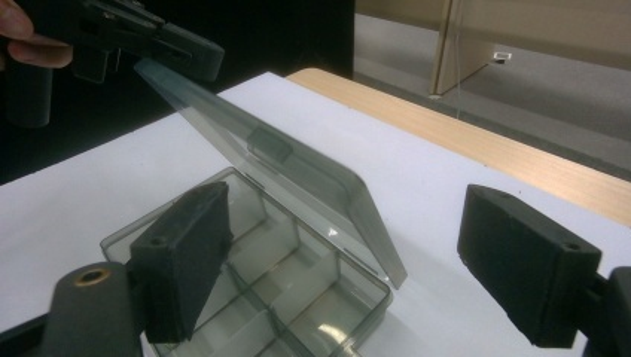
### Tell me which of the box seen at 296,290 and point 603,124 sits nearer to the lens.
The box seen at 296,290, I think.

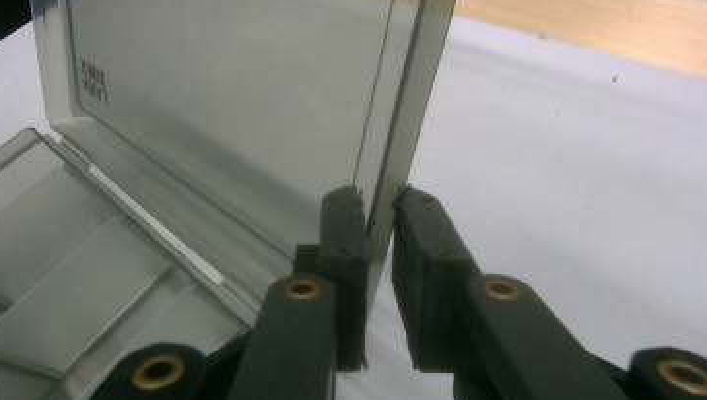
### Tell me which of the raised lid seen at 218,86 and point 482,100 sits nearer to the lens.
The raised lid seen at 218,86, I think.

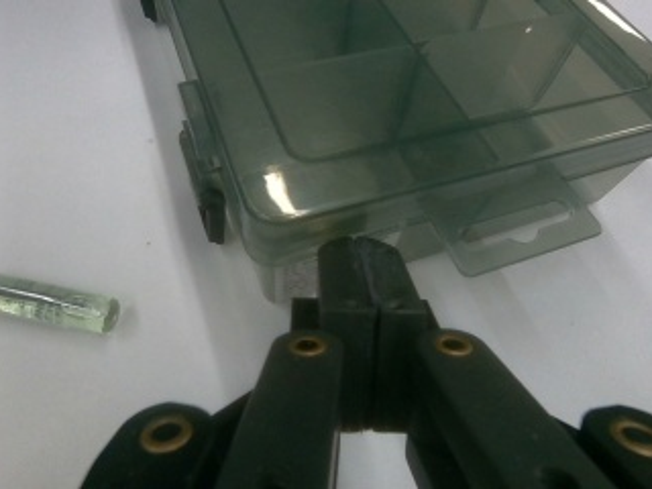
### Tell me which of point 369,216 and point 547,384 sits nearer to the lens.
Point 369,216, I think.

